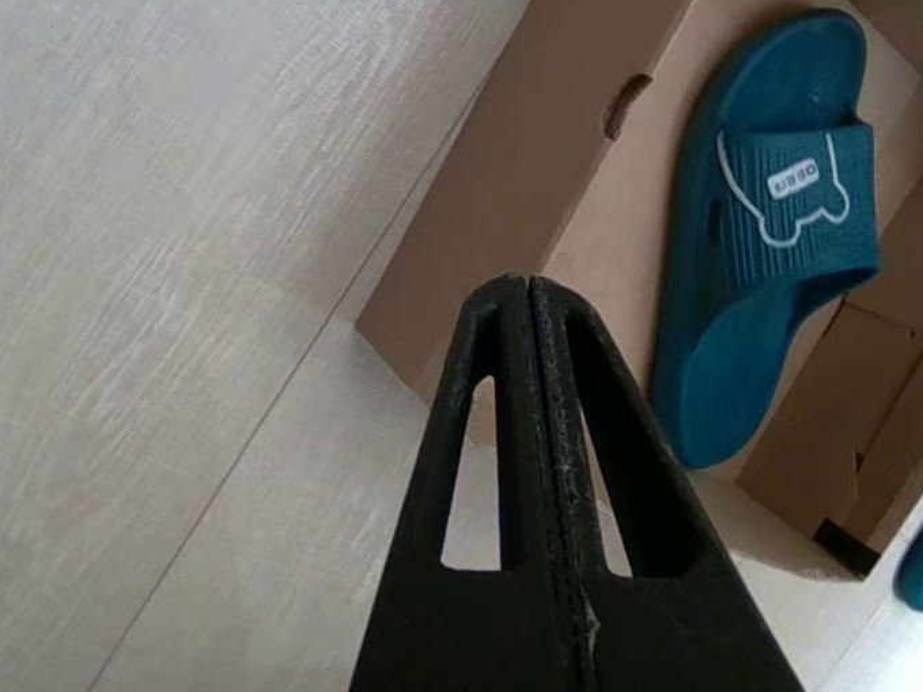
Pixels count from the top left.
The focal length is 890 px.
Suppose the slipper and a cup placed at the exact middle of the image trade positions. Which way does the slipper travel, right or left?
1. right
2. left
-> 2
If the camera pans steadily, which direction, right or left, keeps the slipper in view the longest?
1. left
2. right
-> 2
